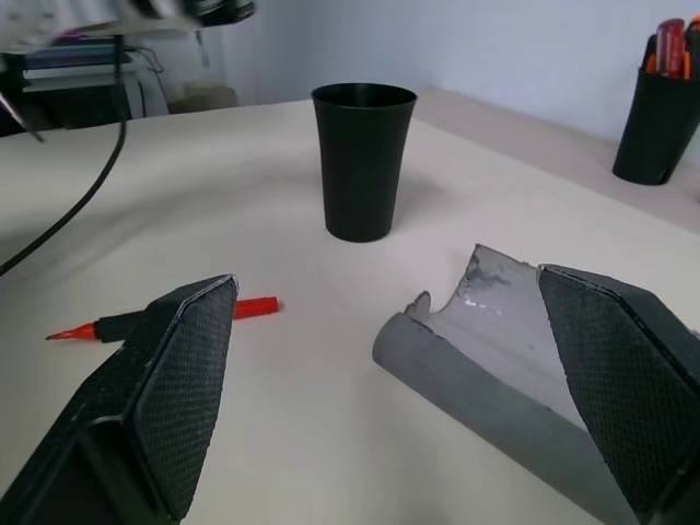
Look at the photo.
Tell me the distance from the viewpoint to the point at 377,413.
0.222 m.
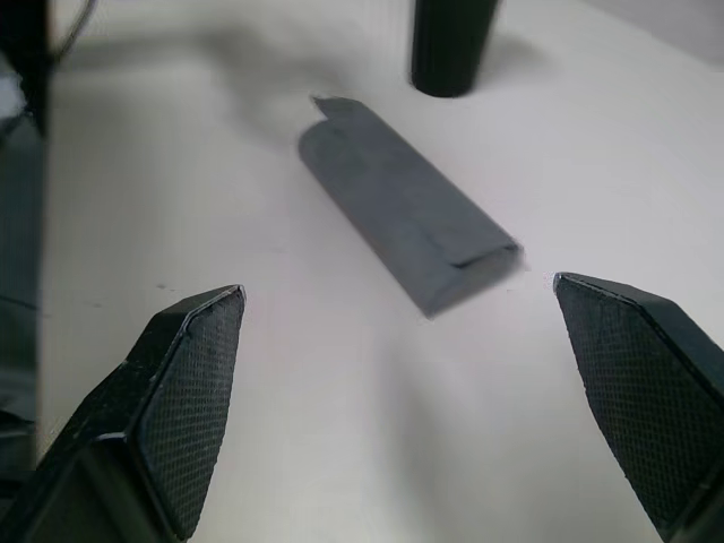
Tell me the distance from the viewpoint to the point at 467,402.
0.193 m.
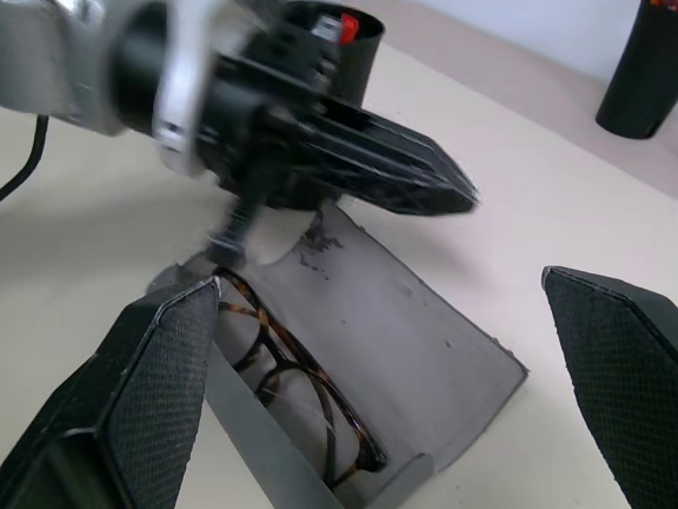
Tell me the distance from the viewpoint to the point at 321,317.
0.246 m.
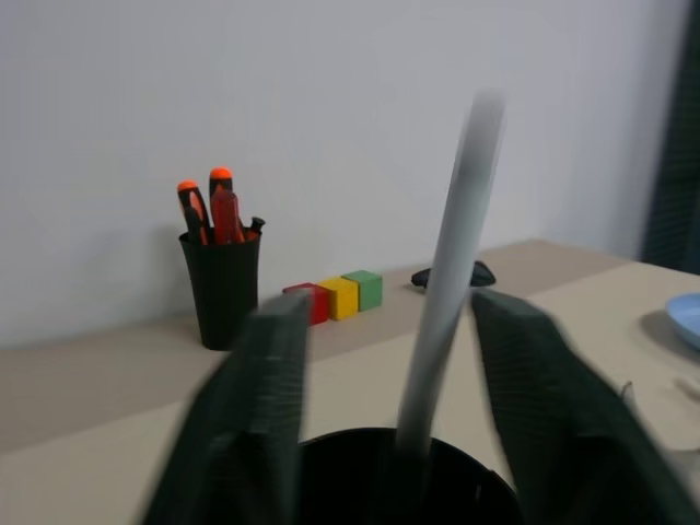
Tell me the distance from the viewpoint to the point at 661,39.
0.943 m.
